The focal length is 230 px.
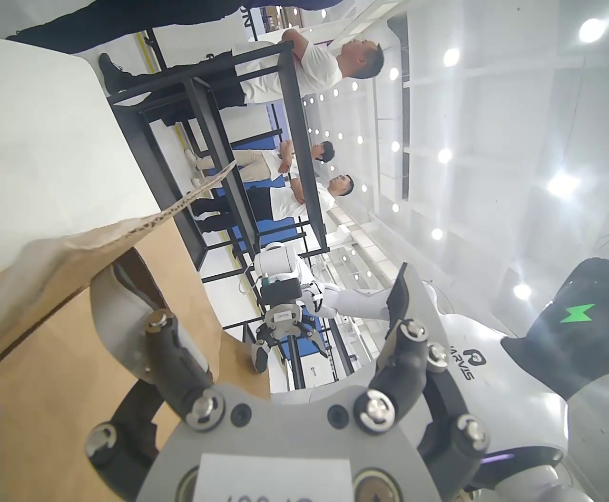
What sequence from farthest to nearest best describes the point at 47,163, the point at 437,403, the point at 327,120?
1. the point at 327,120
2. the point at 47,163
3. the point at 437,403

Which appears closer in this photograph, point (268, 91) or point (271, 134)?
point (268, 91)

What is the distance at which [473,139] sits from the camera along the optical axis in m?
4.19

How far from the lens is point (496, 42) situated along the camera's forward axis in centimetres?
314.0

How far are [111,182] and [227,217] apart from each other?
1.84 meters

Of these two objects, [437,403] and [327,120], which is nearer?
[437,403]

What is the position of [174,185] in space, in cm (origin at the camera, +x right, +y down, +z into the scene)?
(-61.4, -36.7, 118.9)

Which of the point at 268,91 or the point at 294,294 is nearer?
the point at 294,294

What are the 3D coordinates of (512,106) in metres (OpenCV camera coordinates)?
(3.669, -2.462, 3.437)

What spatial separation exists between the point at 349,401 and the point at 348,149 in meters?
6.90

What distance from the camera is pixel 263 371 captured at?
1.372ft

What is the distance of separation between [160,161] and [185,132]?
1968 millimetres

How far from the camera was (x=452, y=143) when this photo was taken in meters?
4.40

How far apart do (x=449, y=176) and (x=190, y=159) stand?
16.480 ft

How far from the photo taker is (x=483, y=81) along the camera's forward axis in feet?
11.96

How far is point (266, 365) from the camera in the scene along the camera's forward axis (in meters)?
0.43

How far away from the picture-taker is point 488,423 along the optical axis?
311 mm

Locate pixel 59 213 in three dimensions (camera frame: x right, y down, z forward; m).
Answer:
(-0.333, -0.060, 0.307)

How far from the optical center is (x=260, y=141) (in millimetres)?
2714

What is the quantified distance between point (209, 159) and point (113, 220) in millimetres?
2559

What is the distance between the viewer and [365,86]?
5387 millimetres

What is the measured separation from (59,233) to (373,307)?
0.65m

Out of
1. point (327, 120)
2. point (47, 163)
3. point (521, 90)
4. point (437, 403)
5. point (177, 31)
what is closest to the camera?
point (437, 403)
